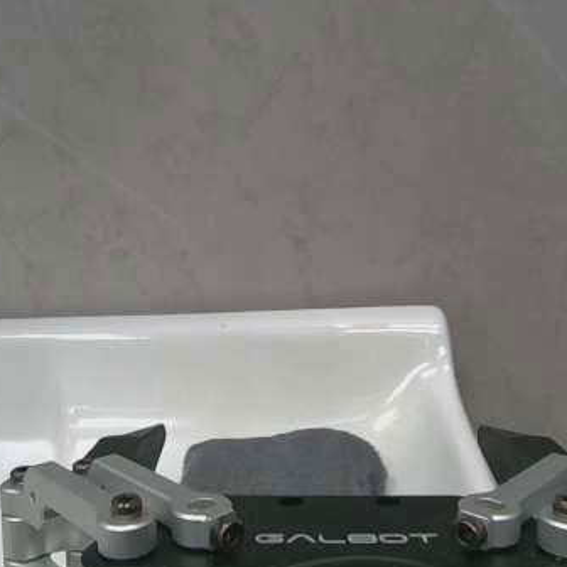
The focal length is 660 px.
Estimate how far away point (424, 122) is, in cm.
34.6
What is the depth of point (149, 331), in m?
0.369
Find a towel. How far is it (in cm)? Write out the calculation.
Position in the image: (282, 463)
Edge pixels: (184, 464), (381, 460)
Size in pixels = √((381 − 184)² + (464 − 460)²) = 197 px
Physical size ≈ 9.3 cm
Distance = focal length × physical size / size in pixels = 660 × 9.3 / 197 = 31.2 cm
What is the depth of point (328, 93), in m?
0.338
